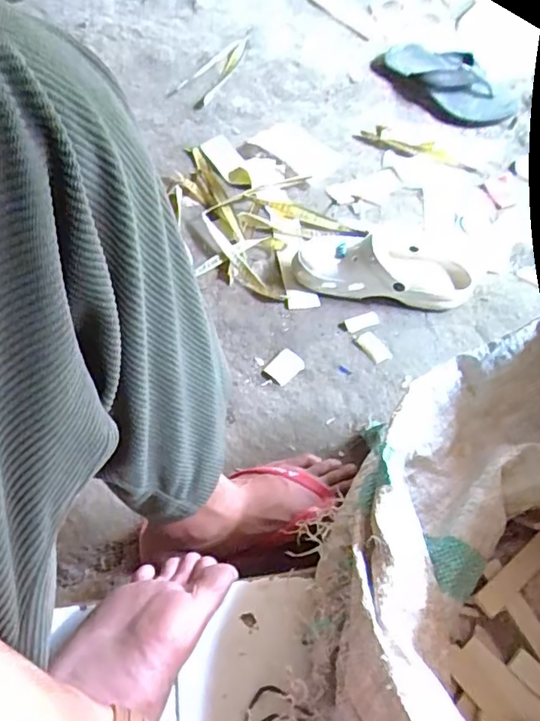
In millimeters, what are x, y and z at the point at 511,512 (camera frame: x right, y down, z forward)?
(198, 125, 454)

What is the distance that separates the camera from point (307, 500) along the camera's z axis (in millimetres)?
560

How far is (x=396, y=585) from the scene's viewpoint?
38.1 centimetres

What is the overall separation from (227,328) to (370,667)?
1.600ft

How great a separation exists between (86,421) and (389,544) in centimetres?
24.6

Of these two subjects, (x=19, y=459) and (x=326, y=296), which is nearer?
(x=19, y=459)

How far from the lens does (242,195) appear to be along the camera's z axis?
87.3 centimetres

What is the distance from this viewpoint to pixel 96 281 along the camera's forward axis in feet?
0.788

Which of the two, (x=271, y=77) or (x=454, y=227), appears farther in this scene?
(x=271, y=77)

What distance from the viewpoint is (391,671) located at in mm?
339

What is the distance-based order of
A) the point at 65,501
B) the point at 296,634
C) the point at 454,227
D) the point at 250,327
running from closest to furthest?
1. the point at 65,501
2. the point at 296,634
3. the point at 250,327
4. the point at 454,227

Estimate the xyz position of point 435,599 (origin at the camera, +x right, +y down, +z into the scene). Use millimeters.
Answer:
(117, 169, 392)

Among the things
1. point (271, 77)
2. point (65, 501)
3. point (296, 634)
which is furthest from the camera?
point (271, 77)

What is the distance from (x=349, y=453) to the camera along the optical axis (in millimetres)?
647

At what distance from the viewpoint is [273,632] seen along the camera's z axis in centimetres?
44.5

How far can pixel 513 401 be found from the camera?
20.27 inches

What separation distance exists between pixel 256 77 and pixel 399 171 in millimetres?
336

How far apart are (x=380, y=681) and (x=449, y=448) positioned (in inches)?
8.45

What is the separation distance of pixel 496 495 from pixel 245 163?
676 millimetres

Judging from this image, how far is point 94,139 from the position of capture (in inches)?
8.50

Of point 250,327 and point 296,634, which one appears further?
point 250,327

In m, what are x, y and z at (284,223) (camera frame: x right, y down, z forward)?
(0.023, -0.213, 0.858)

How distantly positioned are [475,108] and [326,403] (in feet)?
2.066
